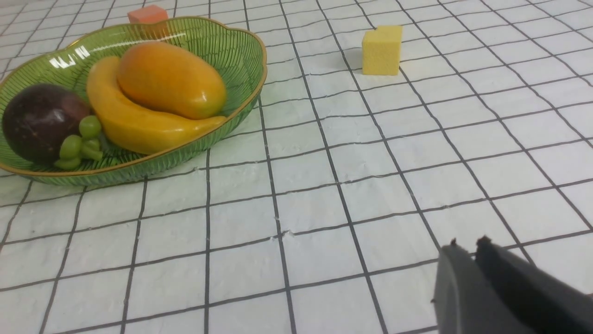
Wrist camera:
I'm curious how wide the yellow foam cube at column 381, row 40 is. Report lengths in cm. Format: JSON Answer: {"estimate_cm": 3.5}
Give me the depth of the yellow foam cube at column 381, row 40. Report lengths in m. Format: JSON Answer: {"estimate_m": 0.399}
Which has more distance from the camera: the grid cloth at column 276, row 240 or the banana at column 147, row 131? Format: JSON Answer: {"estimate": "banana"}
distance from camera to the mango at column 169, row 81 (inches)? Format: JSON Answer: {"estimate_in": 13.9}
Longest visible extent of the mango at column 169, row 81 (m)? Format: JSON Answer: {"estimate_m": 0.100}
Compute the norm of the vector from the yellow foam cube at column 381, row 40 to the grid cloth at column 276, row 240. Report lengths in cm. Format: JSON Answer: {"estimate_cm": 22.9}
